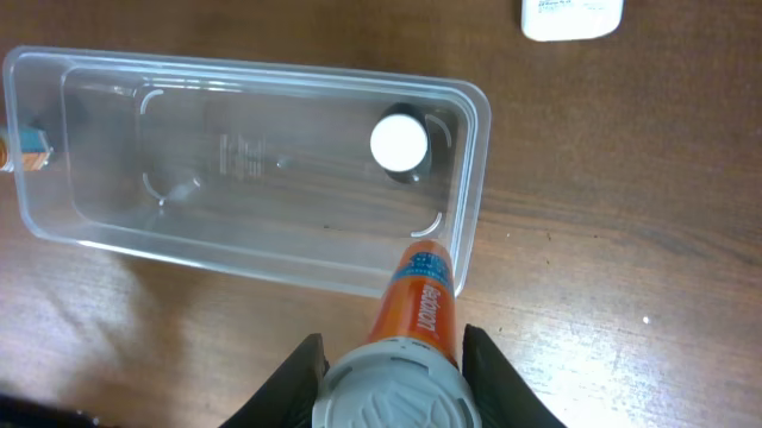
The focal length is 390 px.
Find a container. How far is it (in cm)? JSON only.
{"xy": [212, 172], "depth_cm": 35.6}
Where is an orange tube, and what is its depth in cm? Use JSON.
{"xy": [417, 314], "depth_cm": 9.9}
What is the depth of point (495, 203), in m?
0.316
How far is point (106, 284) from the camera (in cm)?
40.6
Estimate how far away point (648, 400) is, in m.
0.326
